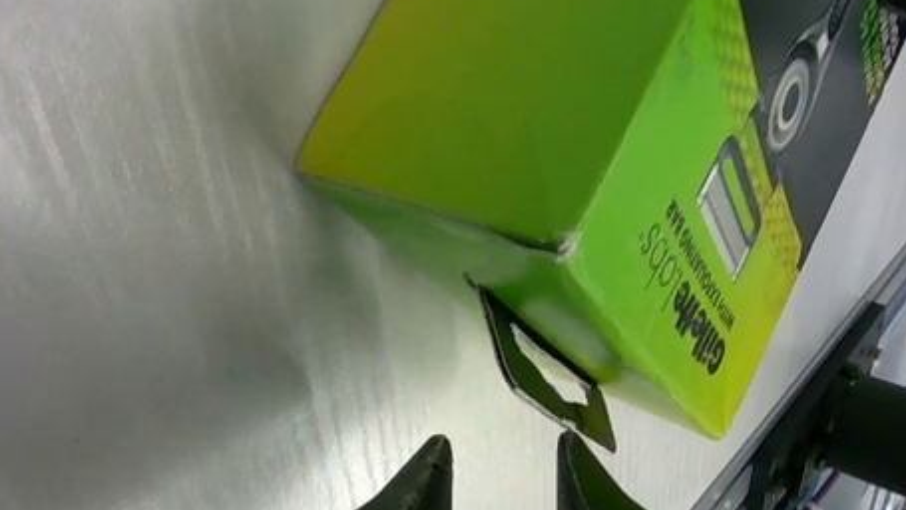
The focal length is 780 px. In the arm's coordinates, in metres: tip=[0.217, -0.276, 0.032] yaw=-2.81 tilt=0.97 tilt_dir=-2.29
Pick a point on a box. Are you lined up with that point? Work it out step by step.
Box: pixel (602, 102)
Spot straight below the gripper: (393, 406)
Error right in the picture ≈ -0.006 m, after correcting for the viewing angle (in raw pixels, the point is right of the landing spot)
Error up in the picture ≈ 0.068 m
Picture right, in the arm's axes = (cos(yaw), sin(yaw)) = (cos(-2.81), sin(-2.81)) = (-0.946, -0.326)
Picture up, in the arm's axes = (-sin(yaw), cos(yaw)) = (0.326, -0.946)
Move = error right × picture right + error up × picture up = -0.006 × (-0.946, -0.326) + 0.068 × (0.326, -0.946) = (0.028, -0.062) m
New position = tip + move = (0.217, -0.276) + (0.028, -0.062) = (0.245, -0.338) m
Length of the move = √(0.028² + (-0.062)²) = 0.068 m
Lined up (within 0.02 m)? 0.068 ≥ 0.02, so no
